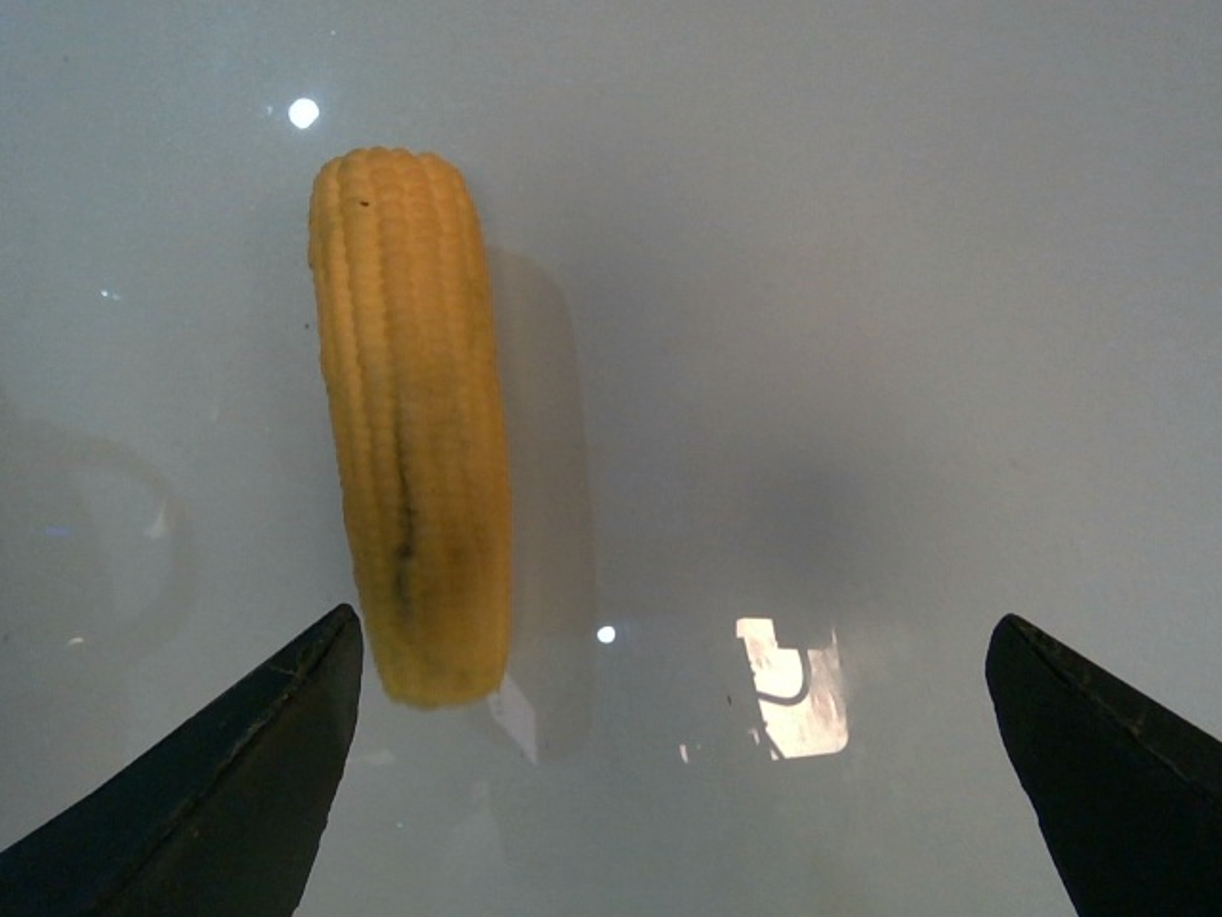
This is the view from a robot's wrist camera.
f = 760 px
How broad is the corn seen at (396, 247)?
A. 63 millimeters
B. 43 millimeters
B. 43 millimeters
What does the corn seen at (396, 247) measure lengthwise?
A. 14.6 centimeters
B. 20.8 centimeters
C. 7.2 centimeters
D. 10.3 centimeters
A. 14.6 centimeters
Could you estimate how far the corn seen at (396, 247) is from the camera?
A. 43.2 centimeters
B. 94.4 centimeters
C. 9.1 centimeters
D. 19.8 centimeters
D. 19.8 centimeters
